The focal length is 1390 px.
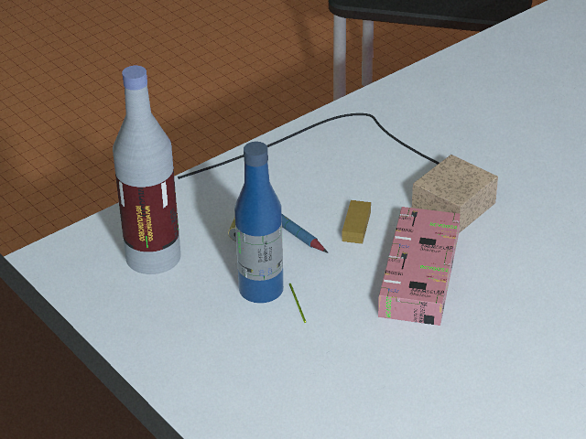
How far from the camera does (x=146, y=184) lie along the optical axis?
178.7cm

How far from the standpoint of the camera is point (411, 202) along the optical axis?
1997mm

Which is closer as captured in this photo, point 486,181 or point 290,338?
point 290,338

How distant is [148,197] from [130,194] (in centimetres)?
2.4

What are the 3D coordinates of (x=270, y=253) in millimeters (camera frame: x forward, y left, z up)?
(1787, 29, -44)

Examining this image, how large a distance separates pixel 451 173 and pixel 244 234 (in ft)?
1.177

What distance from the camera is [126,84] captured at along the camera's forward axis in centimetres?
172.1

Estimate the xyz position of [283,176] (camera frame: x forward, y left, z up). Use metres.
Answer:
(2.050, 0.014, 0.064)

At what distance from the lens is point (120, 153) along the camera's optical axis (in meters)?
1.773

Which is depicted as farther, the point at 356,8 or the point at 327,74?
the point at 327,74

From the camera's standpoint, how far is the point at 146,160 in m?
1.766

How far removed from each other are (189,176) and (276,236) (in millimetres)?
316

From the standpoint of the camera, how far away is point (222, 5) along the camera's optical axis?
3943 millimetres

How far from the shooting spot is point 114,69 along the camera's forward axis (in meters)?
3.696

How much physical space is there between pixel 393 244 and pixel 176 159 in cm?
158.1

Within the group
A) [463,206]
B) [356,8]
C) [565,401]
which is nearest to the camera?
[565,401]

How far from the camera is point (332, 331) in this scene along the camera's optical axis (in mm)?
1792

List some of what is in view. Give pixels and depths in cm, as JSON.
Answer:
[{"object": "bottle", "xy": [146, 183], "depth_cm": 178.6}, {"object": "box", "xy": [419, 266], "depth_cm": 182.9}]
